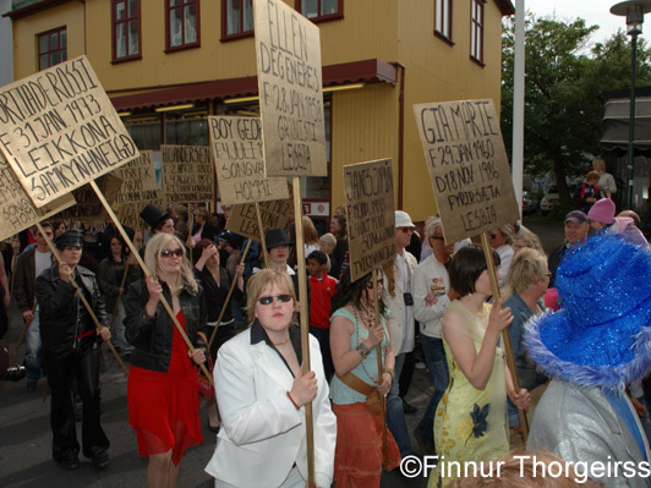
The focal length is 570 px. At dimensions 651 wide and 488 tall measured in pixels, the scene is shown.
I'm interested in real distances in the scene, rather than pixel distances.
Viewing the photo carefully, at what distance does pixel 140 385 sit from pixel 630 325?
326cm

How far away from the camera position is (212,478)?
4758 mm

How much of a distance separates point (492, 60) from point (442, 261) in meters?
15.9

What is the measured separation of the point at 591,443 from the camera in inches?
76.0

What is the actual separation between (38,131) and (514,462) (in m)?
4.24

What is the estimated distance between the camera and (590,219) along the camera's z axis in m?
7.15

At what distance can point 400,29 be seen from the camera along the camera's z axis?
43.8 ft

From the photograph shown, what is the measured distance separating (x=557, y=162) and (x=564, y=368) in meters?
30.0

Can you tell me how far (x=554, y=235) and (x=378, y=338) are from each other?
838 inches

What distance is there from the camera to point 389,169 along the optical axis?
455 cm

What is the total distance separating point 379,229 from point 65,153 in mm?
2499

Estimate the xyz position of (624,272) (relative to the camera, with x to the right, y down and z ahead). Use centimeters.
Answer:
(107, 10, 201)

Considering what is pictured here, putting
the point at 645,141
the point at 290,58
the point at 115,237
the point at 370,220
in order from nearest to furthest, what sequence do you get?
1. the point at 290,58
2. the point at 370,220
3. the point at 115,237
4. the point at 645,141

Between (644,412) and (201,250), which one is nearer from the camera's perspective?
(644,412)

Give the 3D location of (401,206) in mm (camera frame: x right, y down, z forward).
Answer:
(1888, -937, 13937)

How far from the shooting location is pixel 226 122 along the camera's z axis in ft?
20.8

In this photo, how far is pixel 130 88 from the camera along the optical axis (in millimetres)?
18481

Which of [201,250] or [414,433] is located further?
[201,250]

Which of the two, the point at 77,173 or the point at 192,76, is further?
the point at 192,76

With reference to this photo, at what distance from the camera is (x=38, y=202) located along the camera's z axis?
13.6ft

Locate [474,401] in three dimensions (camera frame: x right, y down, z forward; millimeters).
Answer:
(882, 936, 3348)

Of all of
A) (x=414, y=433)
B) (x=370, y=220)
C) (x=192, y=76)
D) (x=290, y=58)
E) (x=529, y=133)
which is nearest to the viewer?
(x=290, y=58)

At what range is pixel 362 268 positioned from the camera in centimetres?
403
